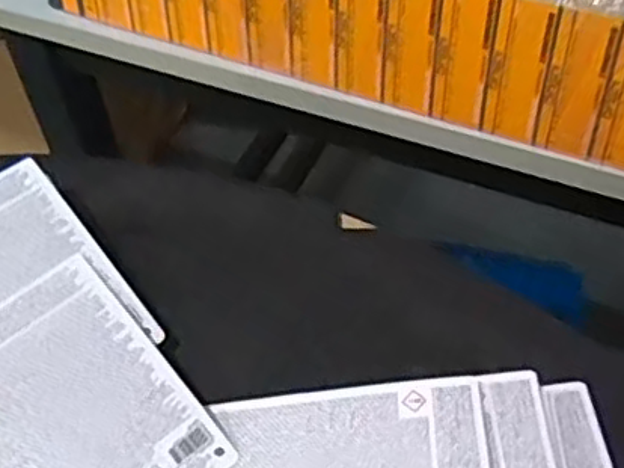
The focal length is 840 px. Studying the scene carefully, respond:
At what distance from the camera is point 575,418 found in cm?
46.5

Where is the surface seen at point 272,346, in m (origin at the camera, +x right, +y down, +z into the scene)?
(-0.024, 0.067, 0.511)

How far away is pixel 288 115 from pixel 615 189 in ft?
0.867

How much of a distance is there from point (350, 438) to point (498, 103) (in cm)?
26.6

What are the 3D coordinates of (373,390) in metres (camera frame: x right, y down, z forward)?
(0.034, 0.086, 0.473)

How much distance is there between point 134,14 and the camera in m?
0.707

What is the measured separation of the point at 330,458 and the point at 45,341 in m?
0.181

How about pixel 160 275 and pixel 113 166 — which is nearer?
pixel 160 275

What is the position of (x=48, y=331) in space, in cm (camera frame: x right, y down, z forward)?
(-15.6, 5.7, 50.0)

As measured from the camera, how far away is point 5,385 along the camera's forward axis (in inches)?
19.13

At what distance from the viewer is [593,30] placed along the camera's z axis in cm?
52.2

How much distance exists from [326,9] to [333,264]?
7.59 inches

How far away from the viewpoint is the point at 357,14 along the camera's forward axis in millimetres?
600

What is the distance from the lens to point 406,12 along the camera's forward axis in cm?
58.0

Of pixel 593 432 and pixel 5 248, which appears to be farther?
pixel 5 248

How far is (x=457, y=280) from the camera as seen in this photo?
55.0cm

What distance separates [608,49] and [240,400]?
31.1cm

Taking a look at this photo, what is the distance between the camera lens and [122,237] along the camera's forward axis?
58.0 centimetres

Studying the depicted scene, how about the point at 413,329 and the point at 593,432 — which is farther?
the point at 413,329

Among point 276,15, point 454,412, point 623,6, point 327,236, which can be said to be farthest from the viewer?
point 276,15

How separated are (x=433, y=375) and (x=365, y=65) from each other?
0.256 meters

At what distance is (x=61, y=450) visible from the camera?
0.470 metres

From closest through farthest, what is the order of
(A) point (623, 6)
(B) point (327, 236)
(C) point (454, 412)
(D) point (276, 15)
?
(C) point (454, 412)
(A) point (623, 6)
(B) point (327, 236)
(D) point (276, 15)
